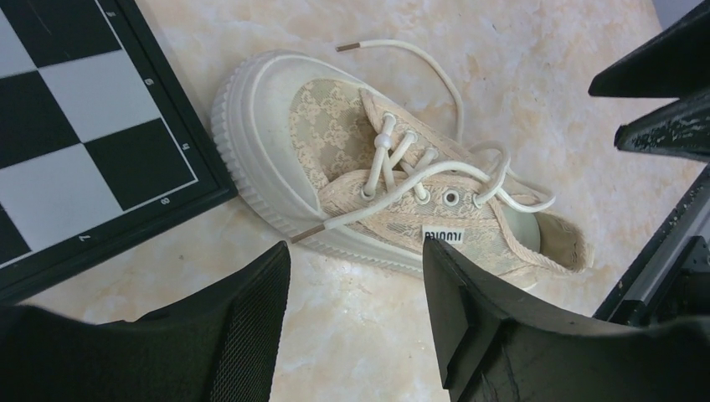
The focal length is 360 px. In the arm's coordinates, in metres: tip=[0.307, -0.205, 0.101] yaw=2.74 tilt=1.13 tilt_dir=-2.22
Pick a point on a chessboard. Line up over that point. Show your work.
Chessboard: pixel (111, 167)
Going straight down, the gripper lands at: (295, 257)
Offset right in the picture ≈ -0.097 m
Offset up in the picture ≈ 0.037 m
Picture right, in the arm's axes = (cos(yaw), sin(yaw)) = (cos(2.74), sin(2.74)) = (-0.920, 0.391)
Picture up, in the arm's axes = (-sin(yaw), cos(yaw)) = (-0.391, -0.920)
Move = offset right · picture right + offset up · picture up = -0.097 · (-0.920, 0.391) + 0.037 · (-0.391, -0.920) = (0.075, -0.072) m
New position = tip + move = (0.307, -0.205) + (0.075, -0.072) = (0.382, -0.277) m
Distance to move = √(0.075² + (-0.072)²) = 0.104 m
Lined up before the move (within 0.02 m)? 0.104 ≥ 0.02, so no
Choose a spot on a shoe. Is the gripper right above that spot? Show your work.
Shoe: pixel (353, 179)
Going straight down, the gripper lands at: (295, 257)
Offset right in the picture ≈ 0.014 m
Offset up in the picture ≈ 0.039 m
Picture right, in the arm's axes = (cos(yaw), sin(yaw)) = (cos(2.74), sin(2.74)) = (-0.920, 0.391)
Picture up, in the arm's axes = (-sin(yaw), cos(yaw)) = (-0.391, -0.920)
Move = offset right · picture right + offset up · picture up = 0.014 · (-0.920, 0.391) + 0.039 · (-0.391, -0.920) = (-0.028, -0.030) m
New position = tip + move = (0.307, -0.205) + (-0.028, -0.030) = (0.279, -0.235) m
Distance to move = √((-0.028)² + (-0.030)²) = 0.041 m
Lined up (within 0.02 m)? 0.041 ≥ 0.02, so no
